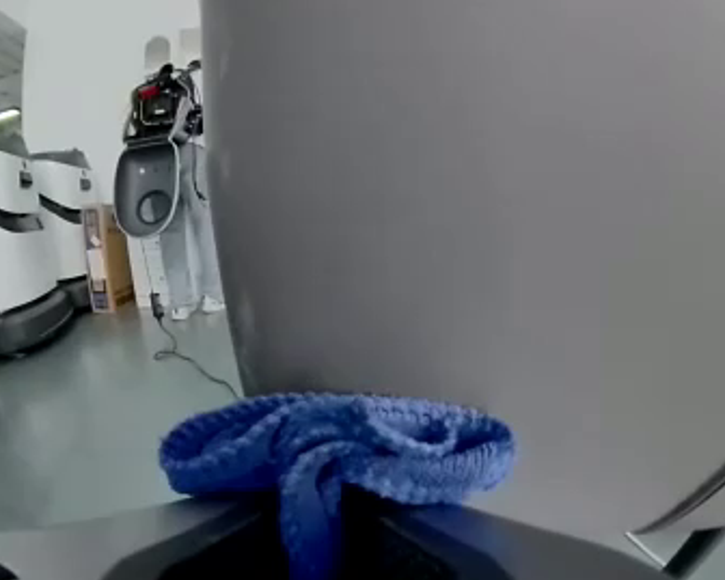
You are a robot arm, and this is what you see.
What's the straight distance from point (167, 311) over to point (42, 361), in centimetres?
Approximately 66.7 cm
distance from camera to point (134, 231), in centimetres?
Approximately 123.7 cm
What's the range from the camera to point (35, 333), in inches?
Approximately 40.6 in
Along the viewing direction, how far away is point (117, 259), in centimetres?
Approximately 163.4 cm
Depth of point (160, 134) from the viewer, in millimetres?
Approximately 1212 mm
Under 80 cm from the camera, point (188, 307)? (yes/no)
No
